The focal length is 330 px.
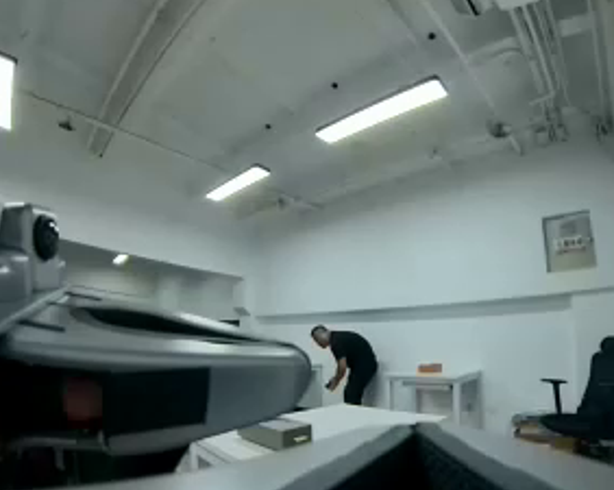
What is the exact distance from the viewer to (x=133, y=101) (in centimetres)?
350.6

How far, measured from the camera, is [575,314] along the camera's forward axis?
2139 millimetres

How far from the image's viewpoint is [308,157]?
13.594ft

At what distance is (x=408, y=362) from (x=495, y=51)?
3155mm

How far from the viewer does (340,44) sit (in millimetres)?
2545

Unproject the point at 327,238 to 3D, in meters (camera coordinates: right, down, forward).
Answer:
(0.280, -0.091, 4.656)

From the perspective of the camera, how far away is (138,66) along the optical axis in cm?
305.2

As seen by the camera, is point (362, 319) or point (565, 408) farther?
point (362, 319)

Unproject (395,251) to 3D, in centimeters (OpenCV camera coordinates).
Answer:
(101.3, 7.4, 374.6)

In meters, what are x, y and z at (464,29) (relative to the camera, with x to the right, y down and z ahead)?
(1.020, -1.593, 1.947)

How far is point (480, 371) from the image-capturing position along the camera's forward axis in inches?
106.84

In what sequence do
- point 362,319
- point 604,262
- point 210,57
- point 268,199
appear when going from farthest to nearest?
point 268,199, point 362,319, point 210,57, point 604,262

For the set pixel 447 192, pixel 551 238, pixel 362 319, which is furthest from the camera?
pixel 362 319

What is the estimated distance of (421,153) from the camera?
325.5 centimetres

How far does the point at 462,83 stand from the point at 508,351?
100.20 inches

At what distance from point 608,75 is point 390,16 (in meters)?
1.737

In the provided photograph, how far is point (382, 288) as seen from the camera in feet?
12.402

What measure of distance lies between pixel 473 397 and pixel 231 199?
459.5 centimetres

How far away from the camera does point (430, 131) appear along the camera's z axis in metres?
3.232

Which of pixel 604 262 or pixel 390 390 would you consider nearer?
pixel 604 262

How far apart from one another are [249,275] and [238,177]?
7.936ft

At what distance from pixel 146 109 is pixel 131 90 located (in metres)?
0.472

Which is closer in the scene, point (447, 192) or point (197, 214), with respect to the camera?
point (447, 192)
